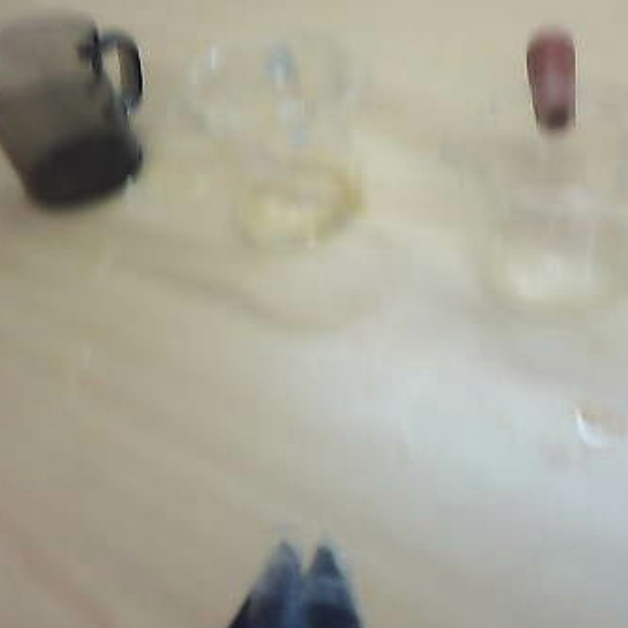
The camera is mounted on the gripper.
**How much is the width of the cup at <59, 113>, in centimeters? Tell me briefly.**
Close to 7.3 cm.

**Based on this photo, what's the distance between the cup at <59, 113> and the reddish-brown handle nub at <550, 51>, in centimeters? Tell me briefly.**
About 18.7 cm apart.

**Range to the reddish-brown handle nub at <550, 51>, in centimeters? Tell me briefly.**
Approximately 31.7 cm.

